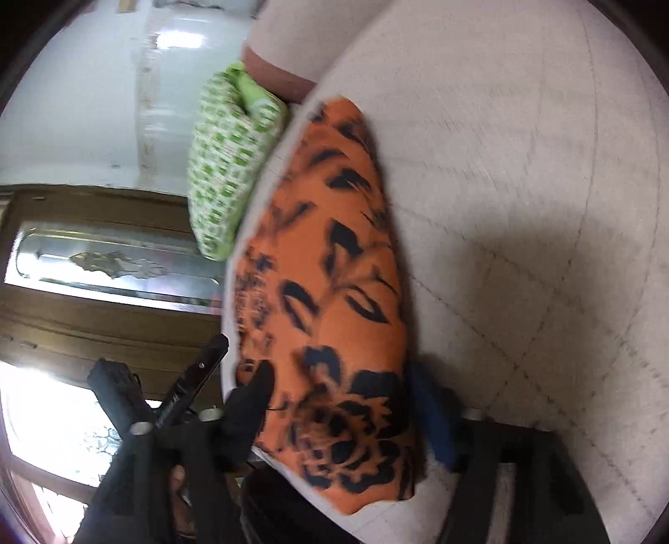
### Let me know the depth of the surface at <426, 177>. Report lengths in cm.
Maybe 14.2 cm.

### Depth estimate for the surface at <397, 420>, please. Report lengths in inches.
Somewhere near 4.1 in.

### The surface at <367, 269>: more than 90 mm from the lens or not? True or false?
true

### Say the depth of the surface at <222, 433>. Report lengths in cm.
The camera is 7.2 cm from the surface at <222, 433>.

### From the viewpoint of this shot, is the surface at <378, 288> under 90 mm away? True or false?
false

